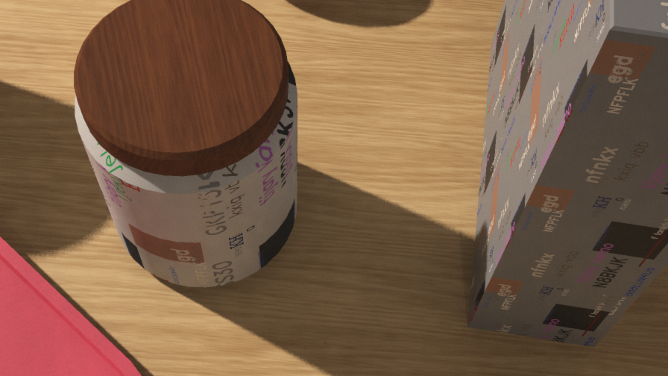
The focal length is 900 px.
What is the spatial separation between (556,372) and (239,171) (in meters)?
0.172

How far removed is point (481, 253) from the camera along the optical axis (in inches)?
15.61

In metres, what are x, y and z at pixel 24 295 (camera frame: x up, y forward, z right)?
(-0.048, 0.401, -0.138)

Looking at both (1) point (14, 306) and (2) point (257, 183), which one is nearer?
(2) point (257, 183)

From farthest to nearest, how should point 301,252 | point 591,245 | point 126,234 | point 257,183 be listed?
1. point 301,252
2. point 126,234
3. point 257,183
4. point 591,245

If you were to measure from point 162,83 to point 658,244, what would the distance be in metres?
0.185

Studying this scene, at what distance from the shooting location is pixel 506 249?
333 mm

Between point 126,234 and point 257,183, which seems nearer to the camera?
point 257,183

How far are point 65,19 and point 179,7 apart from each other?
16.3cm

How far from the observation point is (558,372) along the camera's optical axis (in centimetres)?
39.7

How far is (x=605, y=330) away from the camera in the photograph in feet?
1.261

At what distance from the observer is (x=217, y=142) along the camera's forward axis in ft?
1.033

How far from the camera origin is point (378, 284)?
414 mm

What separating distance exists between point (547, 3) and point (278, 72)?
0.100 meters

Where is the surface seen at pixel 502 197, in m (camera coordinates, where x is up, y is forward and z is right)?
(-0.004, 0.357, 0.067)

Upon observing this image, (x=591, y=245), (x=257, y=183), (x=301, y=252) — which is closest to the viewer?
(x=591, y=245)

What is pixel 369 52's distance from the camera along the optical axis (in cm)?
47.8

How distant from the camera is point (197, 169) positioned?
320 millimetres

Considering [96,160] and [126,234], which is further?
[126,234]

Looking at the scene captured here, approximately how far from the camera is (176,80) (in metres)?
0.327

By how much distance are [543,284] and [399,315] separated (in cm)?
7.7

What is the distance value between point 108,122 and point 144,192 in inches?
1.15

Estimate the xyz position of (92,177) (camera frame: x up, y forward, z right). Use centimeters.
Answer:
(0.5, 43.5, -11.7)
